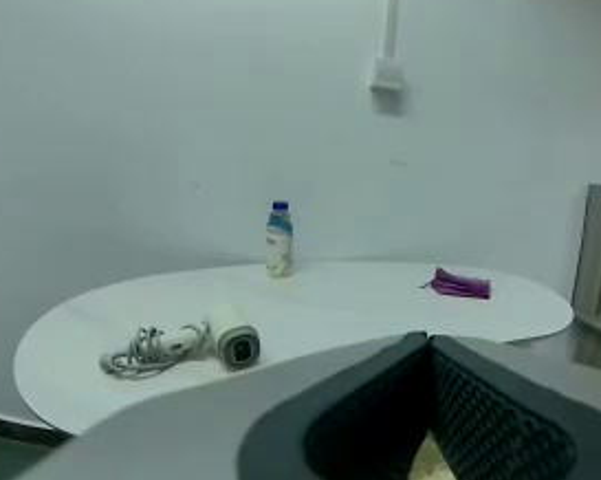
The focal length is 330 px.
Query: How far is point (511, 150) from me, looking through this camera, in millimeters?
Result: Around 1041 millimeters.
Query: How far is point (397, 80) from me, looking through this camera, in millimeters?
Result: Around 911 millimeters.
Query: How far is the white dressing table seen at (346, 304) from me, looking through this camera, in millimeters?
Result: Around 797 millimeters.
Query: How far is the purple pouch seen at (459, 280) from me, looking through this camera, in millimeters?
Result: Around 823 millimeters.
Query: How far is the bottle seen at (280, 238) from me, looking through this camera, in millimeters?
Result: Around 930 millimeters.
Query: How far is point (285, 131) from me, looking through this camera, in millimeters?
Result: Around 977 millimeters.
